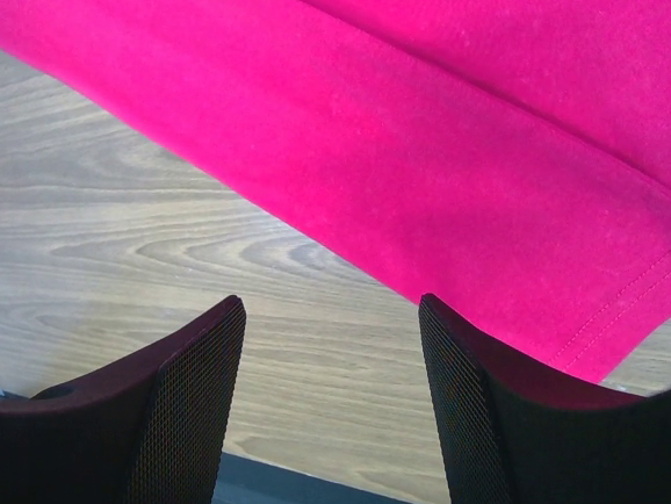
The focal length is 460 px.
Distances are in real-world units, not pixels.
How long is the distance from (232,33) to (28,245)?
0.889ft

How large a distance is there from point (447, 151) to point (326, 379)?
16.7 centimetres

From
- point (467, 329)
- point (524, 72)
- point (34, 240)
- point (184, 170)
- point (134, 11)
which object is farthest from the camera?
point (34, 240)

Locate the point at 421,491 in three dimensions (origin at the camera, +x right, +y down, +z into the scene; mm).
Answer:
(58, 161, 306)

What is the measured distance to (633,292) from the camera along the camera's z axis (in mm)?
196

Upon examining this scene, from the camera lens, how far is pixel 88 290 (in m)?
0.367

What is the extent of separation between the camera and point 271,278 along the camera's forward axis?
0.280m

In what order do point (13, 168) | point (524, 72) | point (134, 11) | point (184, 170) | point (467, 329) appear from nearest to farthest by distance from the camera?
point (467, 329) < point (524, 72) < point (134, 11) < point (184, 170) < point (13, 168)

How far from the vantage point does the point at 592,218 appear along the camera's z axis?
19.1 centimetres

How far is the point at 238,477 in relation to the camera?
393 millimetres

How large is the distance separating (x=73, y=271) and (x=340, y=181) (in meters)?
0.251

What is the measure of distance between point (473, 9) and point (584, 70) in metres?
0.049

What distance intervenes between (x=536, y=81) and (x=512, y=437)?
6.12 inches

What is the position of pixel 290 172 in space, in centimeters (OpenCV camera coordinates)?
(-2.4, -4.2, 24.3)

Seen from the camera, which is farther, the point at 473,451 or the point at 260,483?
the point at 260,483

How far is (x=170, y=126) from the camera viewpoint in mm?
262

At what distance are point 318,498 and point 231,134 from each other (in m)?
0.282

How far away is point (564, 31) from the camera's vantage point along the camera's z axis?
0.548 feet

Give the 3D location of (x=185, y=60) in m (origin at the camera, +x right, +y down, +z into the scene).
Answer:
(-0.079, -0.100, 0.240)

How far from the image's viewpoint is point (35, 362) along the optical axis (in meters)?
0.458

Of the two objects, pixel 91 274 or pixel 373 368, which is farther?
pixel 91 274

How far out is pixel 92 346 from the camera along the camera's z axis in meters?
0.401

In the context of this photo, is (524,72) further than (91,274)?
No
